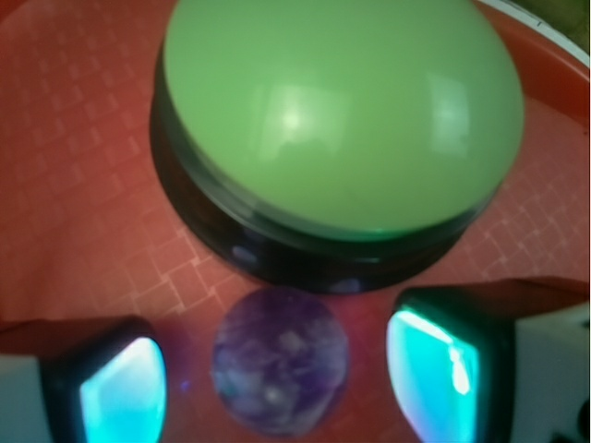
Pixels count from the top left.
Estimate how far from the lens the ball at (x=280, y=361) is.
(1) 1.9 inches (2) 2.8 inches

1

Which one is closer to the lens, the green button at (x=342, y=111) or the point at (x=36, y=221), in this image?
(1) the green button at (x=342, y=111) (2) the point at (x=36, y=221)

1

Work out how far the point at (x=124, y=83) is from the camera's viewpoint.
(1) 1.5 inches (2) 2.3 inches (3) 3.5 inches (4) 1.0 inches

3

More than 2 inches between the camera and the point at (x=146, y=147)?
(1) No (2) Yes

2

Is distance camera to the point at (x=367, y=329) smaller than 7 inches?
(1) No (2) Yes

2

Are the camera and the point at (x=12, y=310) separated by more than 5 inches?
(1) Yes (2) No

2

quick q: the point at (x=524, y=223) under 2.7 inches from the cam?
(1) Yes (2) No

2

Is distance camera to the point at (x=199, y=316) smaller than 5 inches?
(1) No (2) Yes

2

